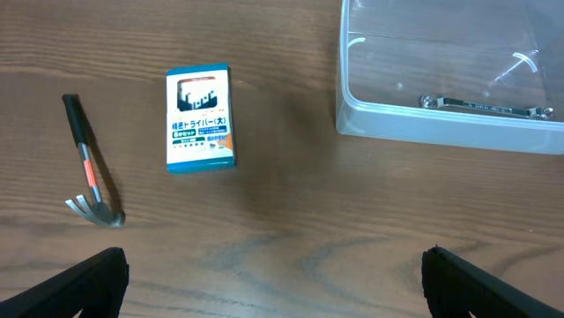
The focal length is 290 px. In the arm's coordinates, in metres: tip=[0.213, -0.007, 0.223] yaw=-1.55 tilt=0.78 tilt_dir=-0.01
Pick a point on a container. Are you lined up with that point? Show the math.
Container: at (451, 76)
Where the gripper would land if lowered straight down: (275, 257)
Error right in the image ≈ 0.239 m
Error up in the image ≈ 0.238 m
Image right, in the arm's axes = (cos(yaw), sin(yaw)) = (cos(-1.55), sin(-1.55)) = (0.021, -1.000)
Image up, in the arm's axes = (-sin(yaw), cos(yaw)) = (1.000, 0.021)
Move = error right × image right + error up × image up = 0.239 × (0.021, -1.000) + 0.238 × (1.000, 0.021) = (0.243, -0.234) m
Target = tip + move = (0.213, -0.007) + (0.243, -0.234) = (0.456, -0.241) m
Length of the move = √(0.243² + (-0.234)²) = 0.337 m
Lined up (within 0.02 m)? 0.337 ≥ 0.02, so no
